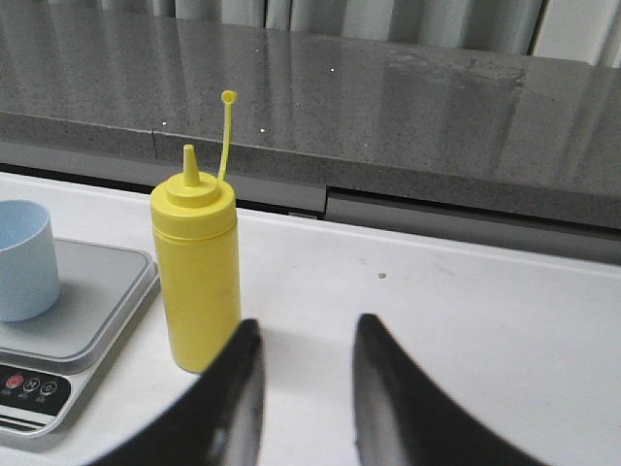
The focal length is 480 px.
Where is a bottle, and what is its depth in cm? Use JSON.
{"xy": [192, 204], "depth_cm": 32.8}
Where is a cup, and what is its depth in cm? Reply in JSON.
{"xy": [29, 269], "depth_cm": 37.7}
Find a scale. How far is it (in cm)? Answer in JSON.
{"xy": [52, 351], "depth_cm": 37.8}
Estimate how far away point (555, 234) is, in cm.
57.7
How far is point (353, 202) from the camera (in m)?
0.61
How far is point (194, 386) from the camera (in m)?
0.08
